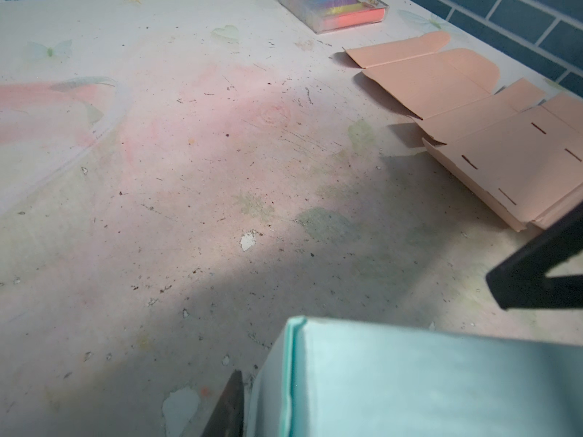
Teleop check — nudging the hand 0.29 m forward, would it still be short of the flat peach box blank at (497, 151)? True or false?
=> false
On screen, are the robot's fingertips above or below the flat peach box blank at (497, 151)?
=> In the camera image, the robot's fingertips are below the flat peach box blank at (497, 151).
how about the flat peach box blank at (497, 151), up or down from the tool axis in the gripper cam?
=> Up, in its own frame.
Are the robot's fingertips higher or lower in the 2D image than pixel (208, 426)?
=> The robot's fingertips are higher in the 2D image.
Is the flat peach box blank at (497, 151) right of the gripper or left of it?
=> Pretty sure it's right.
